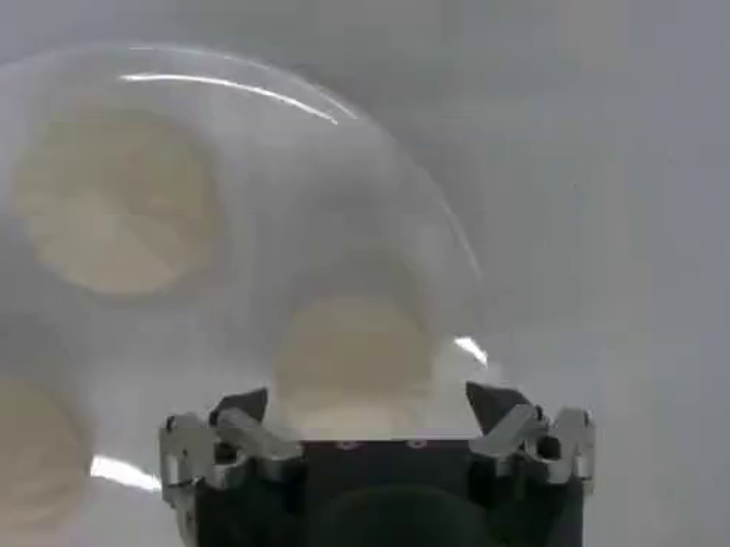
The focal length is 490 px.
(1) How far does the baozi located at (354,350) lie from the point of view of this shot in cm? Just the number.
Solution: 25.1
(2) How far does pixel (290,130) lie from the point of view of this shot in cm? Just the number.
Solution: 23.0
(3) How far does pixel (571,254) lie from the point of view of this shot in cm? Just the number.
Solution: 28.6
(4) How far does pixel (317,173) lie from the point of view of this shot in cm? Just the number.
Solution: 23.8
(5) How far does pixel (332,360) lie from the point of view of this shot in cm? Just the number.
Solution: 24.9
